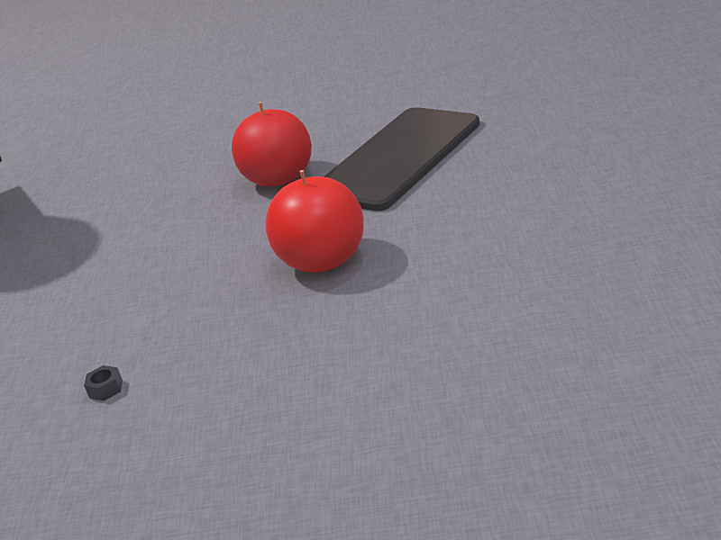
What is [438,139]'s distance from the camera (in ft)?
2.58

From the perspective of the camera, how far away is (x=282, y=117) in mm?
763

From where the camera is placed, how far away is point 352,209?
0.65 meters

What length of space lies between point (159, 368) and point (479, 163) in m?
0.29

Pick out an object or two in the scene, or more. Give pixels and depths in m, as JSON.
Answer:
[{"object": "phone", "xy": [402, 155], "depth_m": 0.775}]

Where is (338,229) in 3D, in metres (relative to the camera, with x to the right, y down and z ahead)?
(-0.014, -0.025, 0.639)

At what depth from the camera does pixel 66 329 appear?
67.1 centimetres

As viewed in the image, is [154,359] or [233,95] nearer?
[154,359]

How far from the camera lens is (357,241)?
65.6cm

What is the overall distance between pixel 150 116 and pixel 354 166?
0.28 m

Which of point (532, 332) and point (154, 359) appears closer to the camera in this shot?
point (532, 332)

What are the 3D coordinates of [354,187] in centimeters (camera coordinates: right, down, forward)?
(-0.4, -6.1, 74.5)

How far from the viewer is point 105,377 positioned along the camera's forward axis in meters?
0.61

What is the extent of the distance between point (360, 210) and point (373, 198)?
7.0cm

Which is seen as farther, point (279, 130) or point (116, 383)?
point (279, 130)

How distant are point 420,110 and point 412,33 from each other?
205mm

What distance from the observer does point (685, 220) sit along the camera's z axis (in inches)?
25.30

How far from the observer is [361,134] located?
0.84 metres
